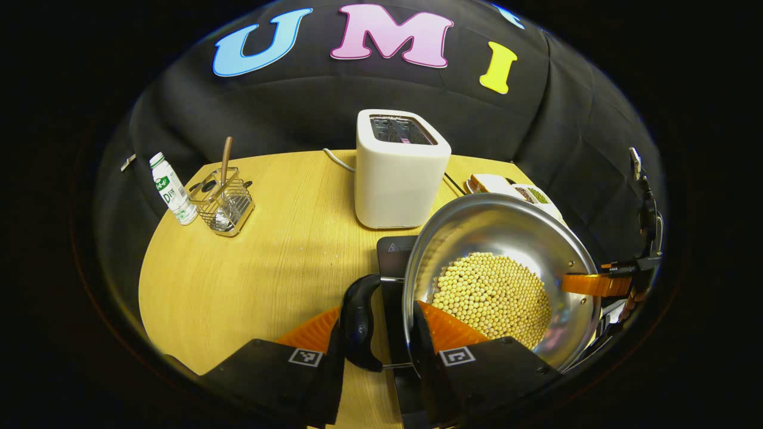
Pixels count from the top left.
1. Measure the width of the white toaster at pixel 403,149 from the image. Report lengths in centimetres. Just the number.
11.5
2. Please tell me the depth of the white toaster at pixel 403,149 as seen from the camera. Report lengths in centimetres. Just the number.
21.0
